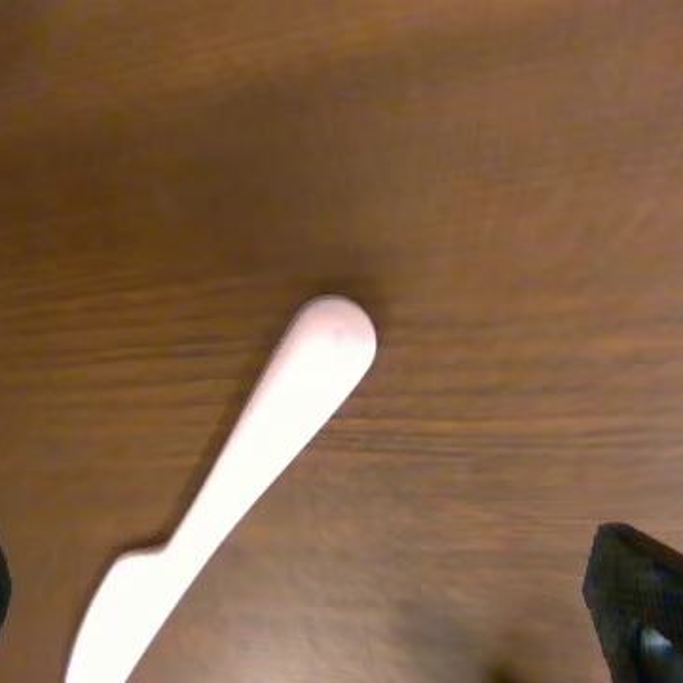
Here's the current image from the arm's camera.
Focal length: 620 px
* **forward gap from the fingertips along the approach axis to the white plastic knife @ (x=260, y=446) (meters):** 0.068
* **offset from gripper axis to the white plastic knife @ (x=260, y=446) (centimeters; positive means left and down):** [+1.0, +2.7]
